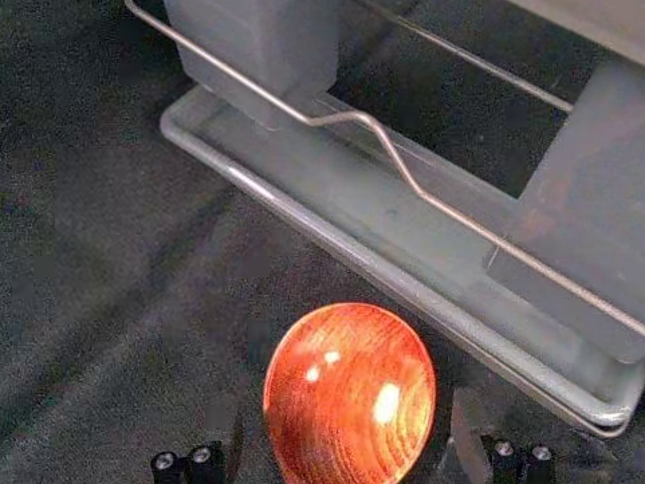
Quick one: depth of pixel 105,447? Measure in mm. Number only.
207

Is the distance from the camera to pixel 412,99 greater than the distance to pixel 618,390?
Yes

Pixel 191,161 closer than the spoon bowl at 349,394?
No

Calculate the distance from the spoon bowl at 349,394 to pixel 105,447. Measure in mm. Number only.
98

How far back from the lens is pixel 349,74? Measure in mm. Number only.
293

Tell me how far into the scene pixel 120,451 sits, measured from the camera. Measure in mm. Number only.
207

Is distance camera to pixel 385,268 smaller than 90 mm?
No

